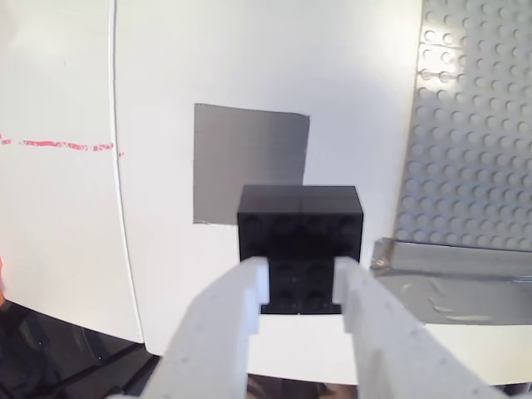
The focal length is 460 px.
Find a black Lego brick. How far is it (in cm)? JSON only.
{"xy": [300, 226], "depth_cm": 11.8}
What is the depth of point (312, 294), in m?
0.122
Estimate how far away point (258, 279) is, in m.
0.108
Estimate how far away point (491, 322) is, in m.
0.216
